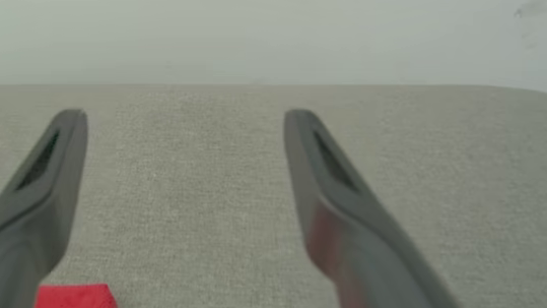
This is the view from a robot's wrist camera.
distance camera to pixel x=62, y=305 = 27 centimetres.
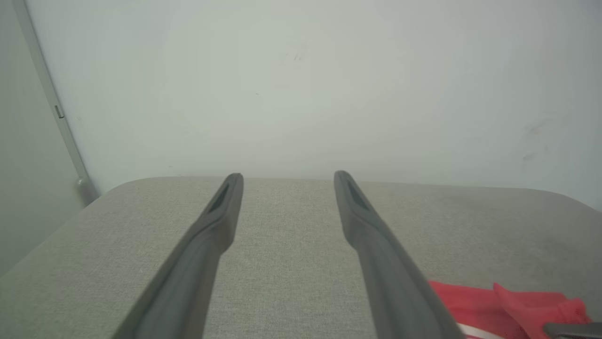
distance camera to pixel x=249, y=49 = 58 centimetres.
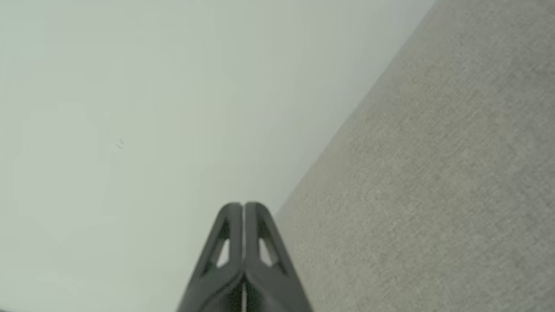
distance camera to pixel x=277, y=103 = 66 centimetres.
